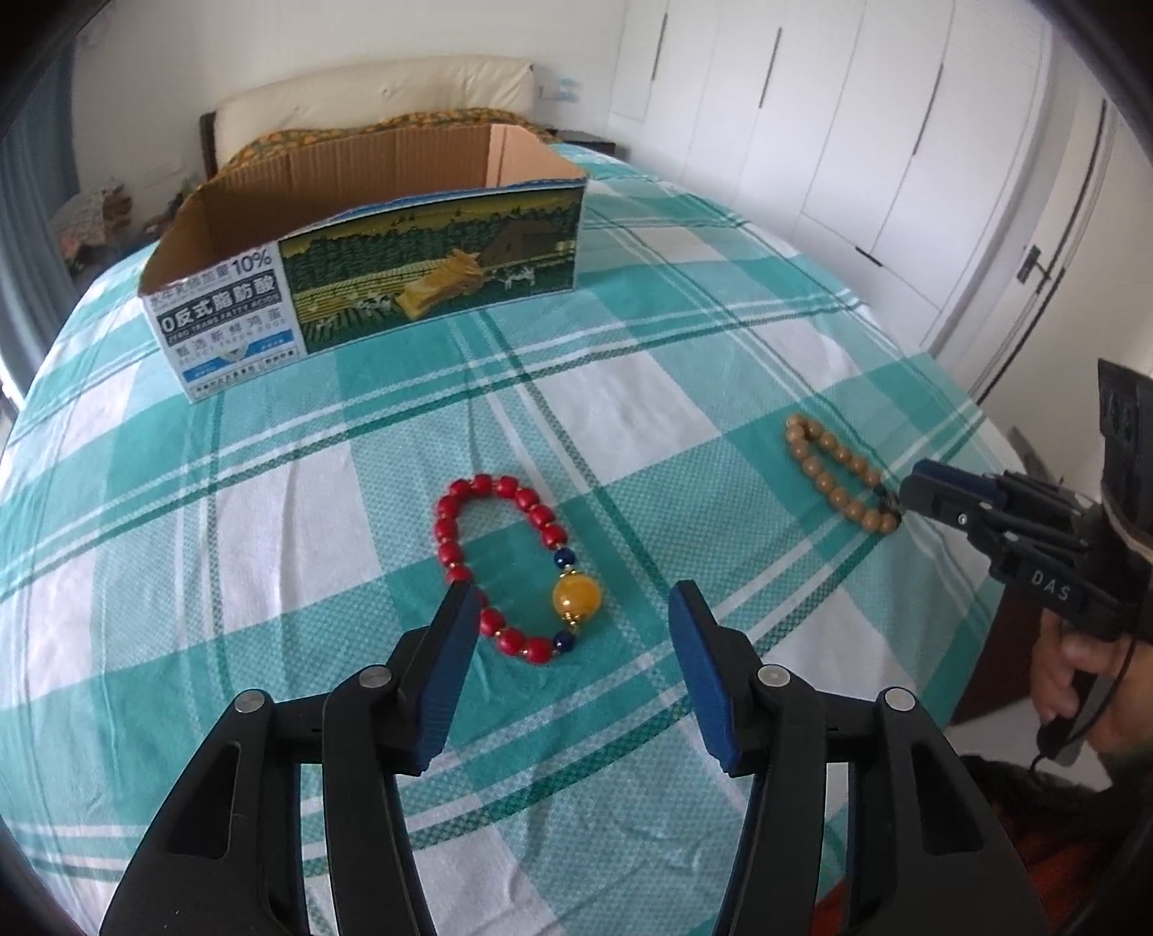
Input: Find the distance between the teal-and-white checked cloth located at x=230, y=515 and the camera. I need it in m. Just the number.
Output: 0.161
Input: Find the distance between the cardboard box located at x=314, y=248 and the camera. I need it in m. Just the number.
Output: 0.180
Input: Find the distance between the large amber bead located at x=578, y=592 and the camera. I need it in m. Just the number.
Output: 0.153
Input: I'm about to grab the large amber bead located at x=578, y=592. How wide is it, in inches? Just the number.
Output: 0.7
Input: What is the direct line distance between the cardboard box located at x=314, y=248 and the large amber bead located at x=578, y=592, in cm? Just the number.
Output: 21.1
